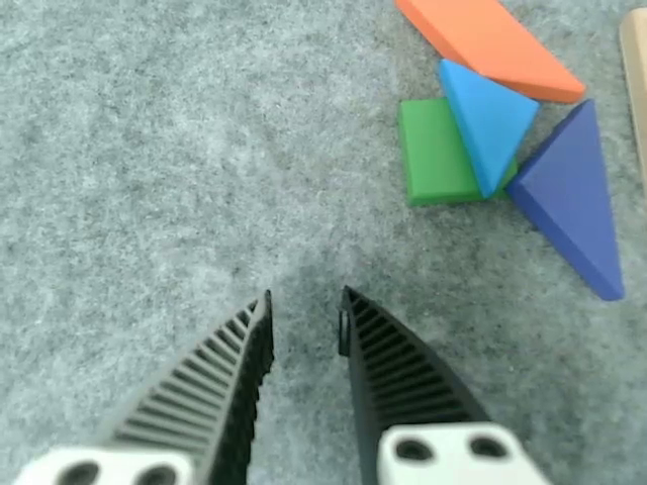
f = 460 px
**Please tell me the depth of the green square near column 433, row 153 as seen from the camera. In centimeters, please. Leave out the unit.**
14.3

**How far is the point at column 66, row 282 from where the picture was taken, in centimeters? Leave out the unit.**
15.2

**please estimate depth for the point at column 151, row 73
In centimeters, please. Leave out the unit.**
16.8

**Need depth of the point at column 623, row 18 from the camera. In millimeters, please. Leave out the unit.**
161

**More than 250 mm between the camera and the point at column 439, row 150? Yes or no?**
No.

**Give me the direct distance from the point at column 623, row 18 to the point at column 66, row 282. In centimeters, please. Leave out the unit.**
21.3

